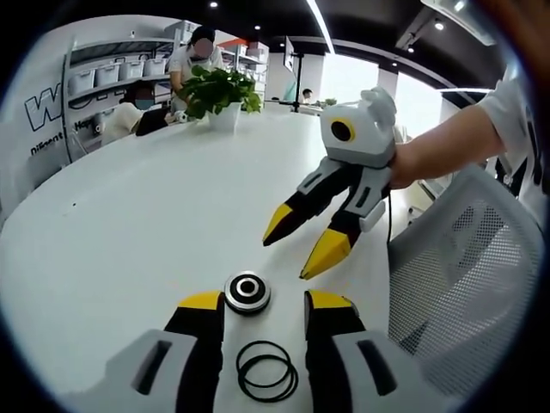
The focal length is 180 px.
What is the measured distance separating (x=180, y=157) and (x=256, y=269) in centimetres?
40.0

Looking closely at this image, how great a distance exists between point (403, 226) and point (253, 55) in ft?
14.079

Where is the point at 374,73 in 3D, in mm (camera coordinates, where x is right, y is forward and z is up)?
(2760, 3327, 3698)

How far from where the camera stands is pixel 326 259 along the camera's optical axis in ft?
0.457

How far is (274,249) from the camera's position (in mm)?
217

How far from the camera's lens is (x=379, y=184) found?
0.151 m

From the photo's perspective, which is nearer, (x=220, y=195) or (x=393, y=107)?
(x=393, y=107)

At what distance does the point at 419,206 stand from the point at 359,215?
2617 millimetres

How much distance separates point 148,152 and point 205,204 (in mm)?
410

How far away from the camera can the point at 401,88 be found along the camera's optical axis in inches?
123.80

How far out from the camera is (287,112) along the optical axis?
153.6 centimetres

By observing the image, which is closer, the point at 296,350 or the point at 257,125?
the point at 296,350

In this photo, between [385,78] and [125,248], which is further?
[385,78]

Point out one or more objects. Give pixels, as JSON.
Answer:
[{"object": "mesh chair", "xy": [464, 284]}]

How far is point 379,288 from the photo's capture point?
0.573ft

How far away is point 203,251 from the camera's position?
20.1cm

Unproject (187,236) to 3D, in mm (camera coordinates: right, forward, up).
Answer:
(-111, 218, -35)

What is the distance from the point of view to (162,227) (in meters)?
0.225
